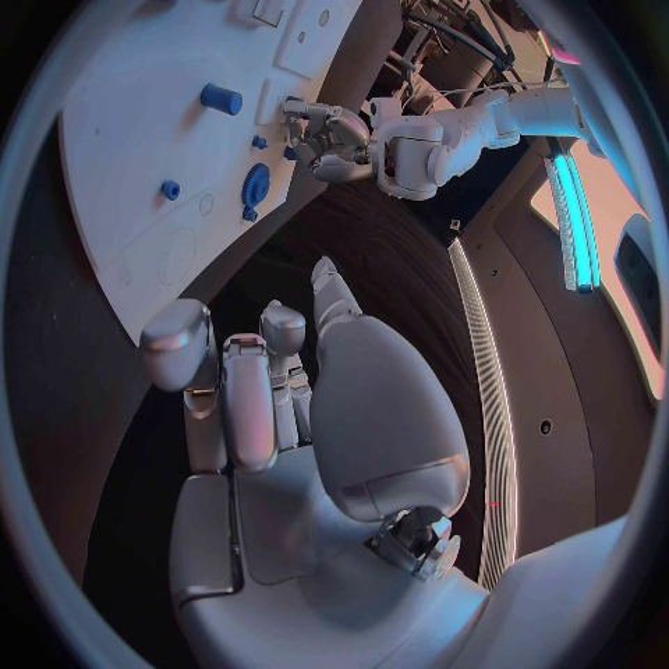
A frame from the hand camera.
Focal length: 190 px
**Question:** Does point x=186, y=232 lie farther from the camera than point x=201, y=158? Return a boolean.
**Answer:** True

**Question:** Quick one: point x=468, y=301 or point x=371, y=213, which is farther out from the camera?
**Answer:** Point x=468, y=301 is the more distant one.

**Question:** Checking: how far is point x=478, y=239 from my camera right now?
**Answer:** About 2.0 m.

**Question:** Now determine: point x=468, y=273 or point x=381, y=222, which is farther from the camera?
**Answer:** Point x=468, y=273 is deeper.

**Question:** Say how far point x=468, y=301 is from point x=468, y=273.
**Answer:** It comes to 0.5 m.

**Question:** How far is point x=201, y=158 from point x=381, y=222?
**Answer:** It comes to 1.7 m.

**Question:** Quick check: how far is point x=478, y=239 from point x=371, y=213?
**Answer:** They're about 1.8 m apart.

